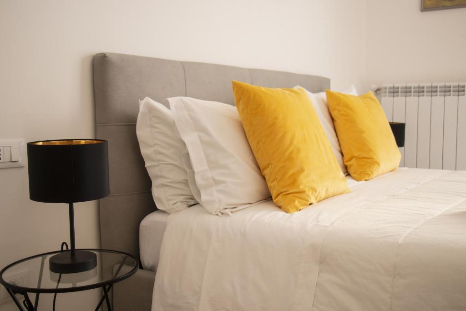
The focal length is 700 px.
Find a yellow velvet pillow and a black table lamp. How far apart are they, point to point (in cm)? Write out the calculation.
Yellow velvet pillow: pixel (289, 145), depth ≈ 254.1 cm
Black table lamp: pixel (68, 186), depth ≈ 215.8 cm
Gap in the image plane ≈ 72.7 cm
Depth gap = 254.1 - 215.8 = 38.3 cm
Distance = sqrt(gap in the image plane^2 + depth gap^2) = sqrt(72.7^2 + 38.3^2) = 82.2 cm
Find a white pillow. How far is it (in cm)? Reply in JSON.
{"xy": [218, 155], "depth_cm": 254.6}
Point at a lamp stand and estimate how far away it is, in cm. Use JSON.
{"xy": [73, 255], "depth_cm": 226.3}
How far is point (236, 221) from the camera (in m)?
2.40
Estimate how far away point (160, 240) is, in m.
2.56
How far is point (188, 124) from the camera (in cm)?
256.2
